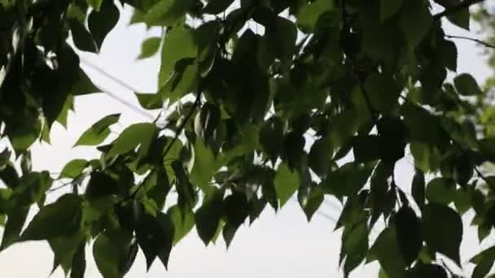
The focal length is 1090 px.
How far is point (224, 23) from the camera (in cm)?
130.8
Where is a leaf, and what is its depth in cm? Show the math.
Pixel: (440, 224)
Endpoints: (432, 202), (458, 264)
Span in the image = sqrt((458 - 432)^2 + (264 - 202)^2) = 67 px
Physical span ≈ 7.5 cm
Depth = focal length * physical span / span in the image = 1090 * 7.5 / 67 = 122.0 cm
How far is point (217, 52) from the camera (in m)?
1.291
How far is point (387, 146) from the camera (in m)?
1.258
